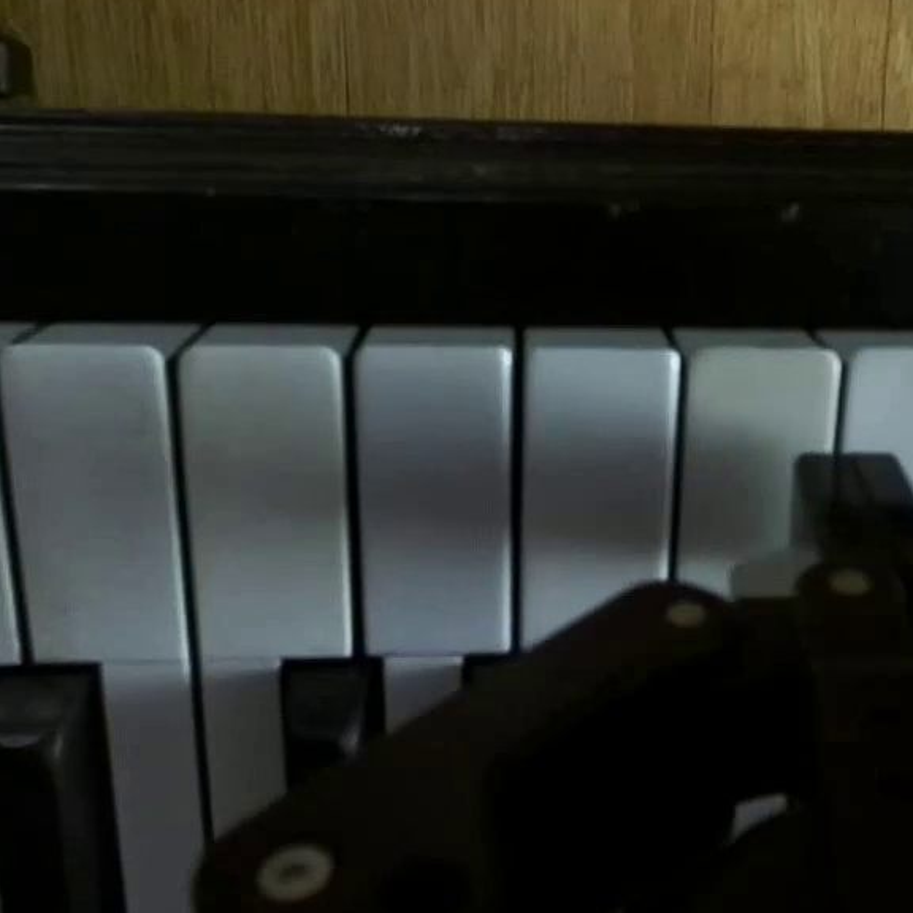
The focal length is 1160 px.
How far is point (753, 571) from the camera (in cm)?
16.8
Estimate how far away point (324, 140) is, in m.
0.194
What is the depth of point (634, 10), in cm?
86.3
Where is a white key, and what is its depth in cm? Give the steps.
Position in the image: (596, 373)
Endpoints: (521, 486), (672, 489)
Size in pixels = sqrt((672 - 521)**2 + (489 - 486)**2) = 151 px
Physical size ~ 2.2 cm
Distance from the camera = focal length * physical size / size in pixels = 1160 * 2.2 / 151 = 16.9 cm
